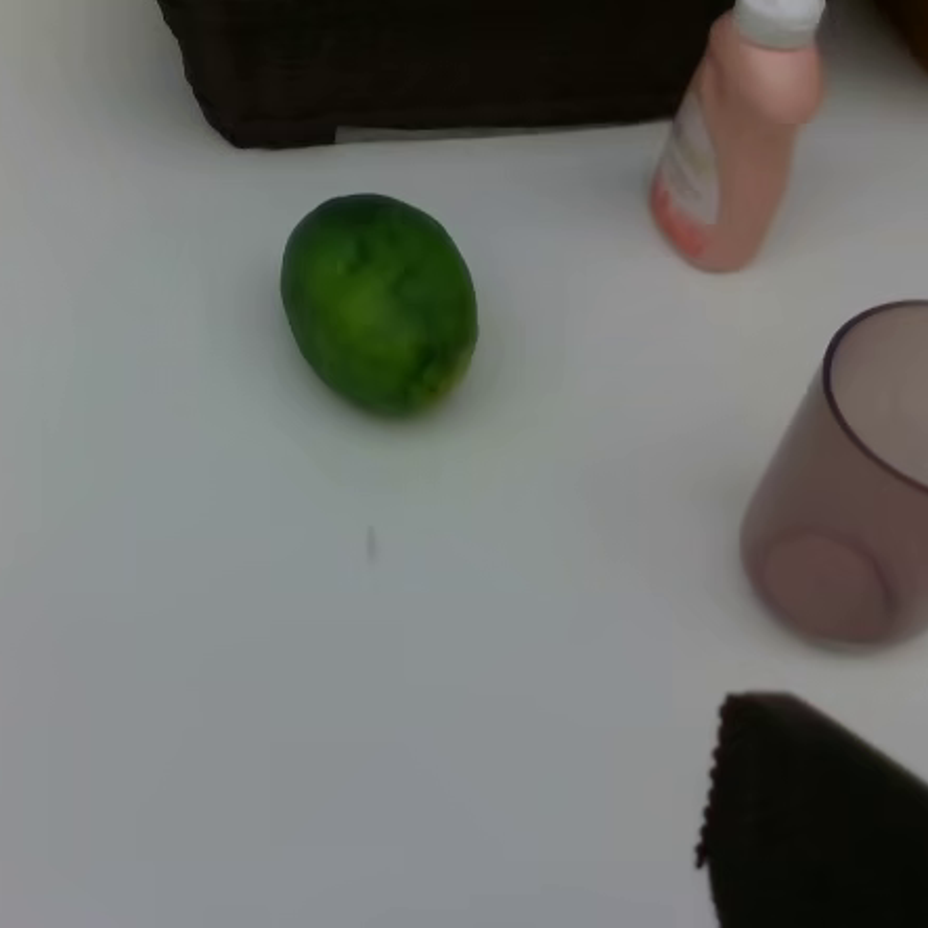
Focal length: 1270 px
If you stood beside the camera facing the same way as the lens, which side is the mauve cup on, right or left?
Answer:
right
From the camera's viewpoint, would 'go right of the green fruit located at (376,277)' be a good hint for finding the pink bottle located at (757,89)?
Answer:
yes
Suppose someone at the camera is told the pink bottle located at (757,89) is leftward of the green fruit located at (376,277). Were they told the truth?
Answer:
no
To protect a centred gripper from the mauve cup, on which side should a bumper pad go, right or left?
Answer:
right
